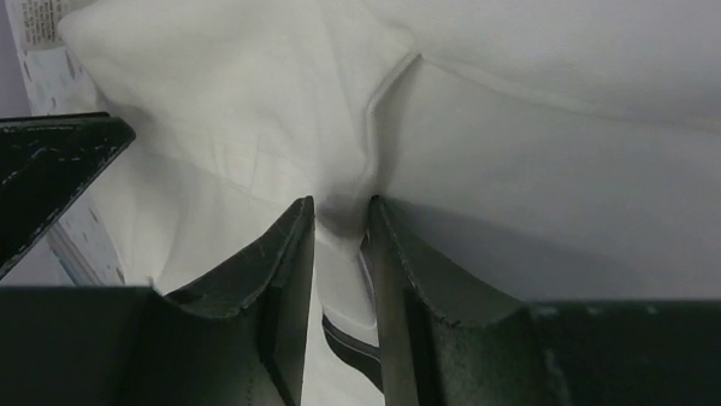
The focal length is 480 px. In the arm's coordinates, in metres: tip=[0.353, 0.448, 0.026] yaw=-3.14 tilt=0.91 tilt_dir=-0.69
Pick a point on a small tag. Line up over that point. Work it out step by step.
Small tag: at (42, 10)
Where the gripper would land: (349, 206)
Error right in the picture ≈ -0.180 m
Error up in the picture ≈ 0.054 m
Picture right, in the arm's axes = (cos(yaw), sin(yaw)) = (cos(-3.14), sin(-3.14)) = (-1.000, -0.002)
Picture up, in the arm's axes = (-sin(yaw), cos(yaw)) = (0.002, -1.000)
Move = error right × picture right + error up × picture up = -0.180 × (-1.000, -0.002) + 0.054 × (0.002, -1.000) = (0.180, -0.054) m
Target = tip + move = (0.353, 0.448) + (0.180, -0.054) = (0.533, 0.394) m
Length of the move = √(0.180² + (-0.054)²) = 0.188 m
Lined up before moving (within 0.02 m)? 0.188 ≥ 0.02, so no
